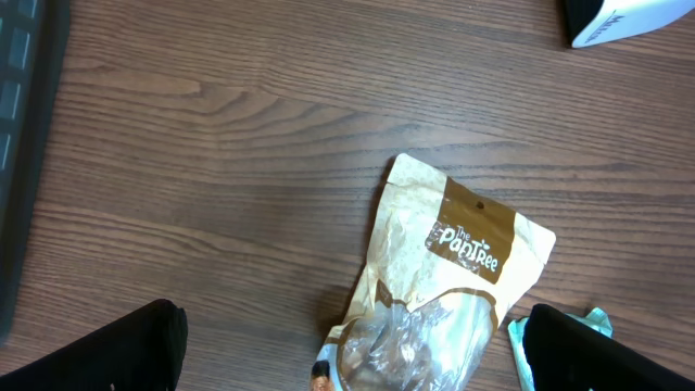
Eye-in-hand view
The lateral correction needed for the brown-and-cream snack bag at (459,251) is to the right.
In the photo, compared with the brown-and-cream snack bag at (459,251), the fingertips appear lower.
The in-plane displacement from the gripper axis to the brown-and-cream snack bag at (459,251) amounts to 3.2 in to the right and 3.1 in down.
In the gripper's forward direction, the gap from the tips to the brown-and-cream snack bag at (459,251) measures 5.7 in.
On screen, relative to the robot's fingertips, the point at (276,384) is lower.
